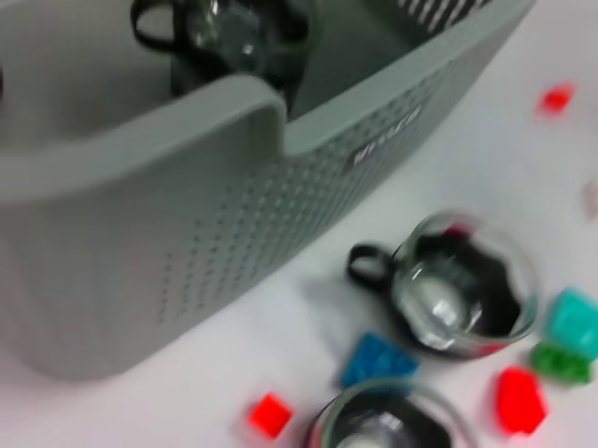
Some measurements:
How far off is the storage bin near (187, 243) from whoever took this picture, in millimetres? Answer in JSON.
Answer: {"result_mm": 183}
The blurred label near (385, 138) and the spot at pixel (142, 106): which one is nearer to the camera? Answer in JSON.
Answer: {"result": "blurred label near (385, 138)"}
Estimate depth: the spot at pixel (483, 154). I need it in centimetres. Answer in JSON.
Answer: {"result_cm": 42.0}
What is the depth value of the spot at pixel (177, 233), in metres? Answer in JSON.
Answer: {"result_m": 0.171}
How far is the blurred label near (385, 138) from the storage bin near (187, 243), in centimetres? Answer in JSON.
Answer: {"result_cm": 11.6}
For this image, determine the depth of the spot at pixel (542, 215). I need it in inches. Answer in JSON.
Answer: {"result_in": 15.9}
